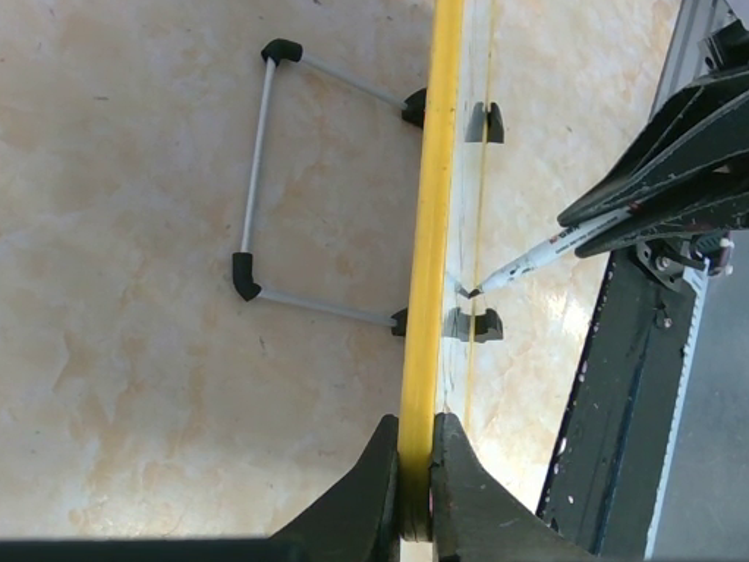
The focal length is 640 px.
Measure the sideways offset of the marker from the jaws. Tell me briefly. Looks like 5.5cm to the right.
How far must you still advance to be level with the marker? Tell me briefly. 13.9cm from the fingertips.
